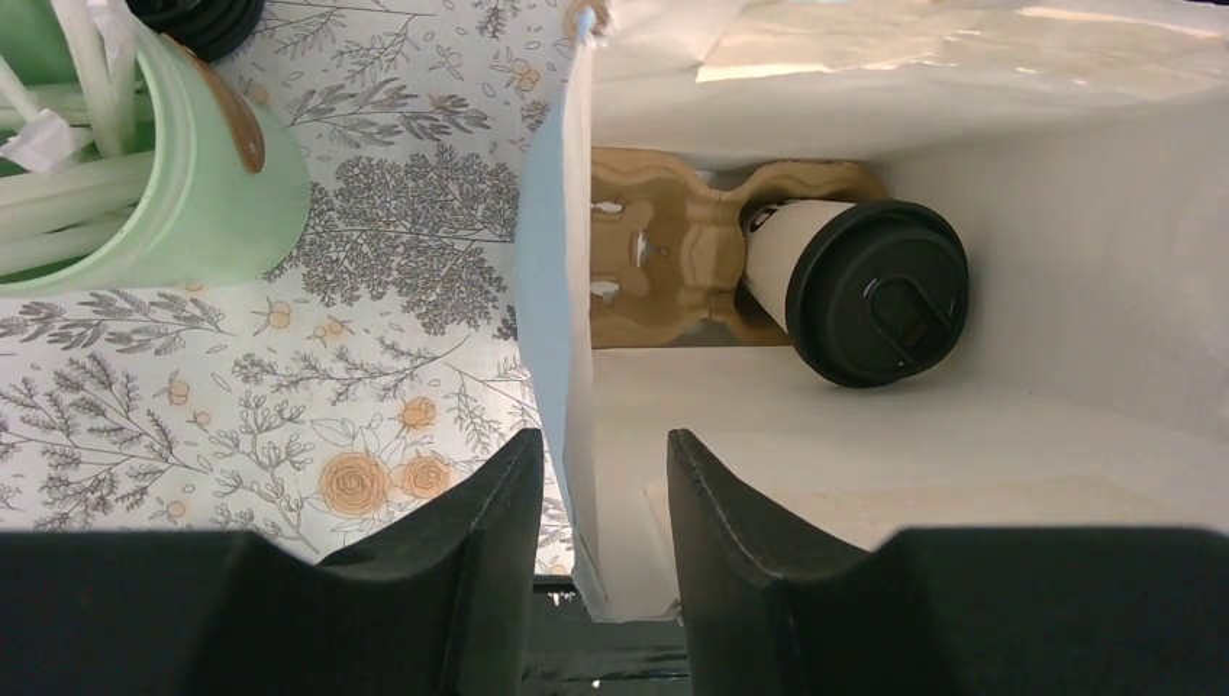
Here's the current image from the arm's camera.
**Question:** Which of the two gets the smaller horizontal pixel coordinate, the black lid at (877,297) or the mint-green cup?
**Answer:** The mint-green cup

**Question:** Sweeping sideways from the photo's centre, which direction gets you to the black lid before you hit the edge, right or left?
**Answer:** Right

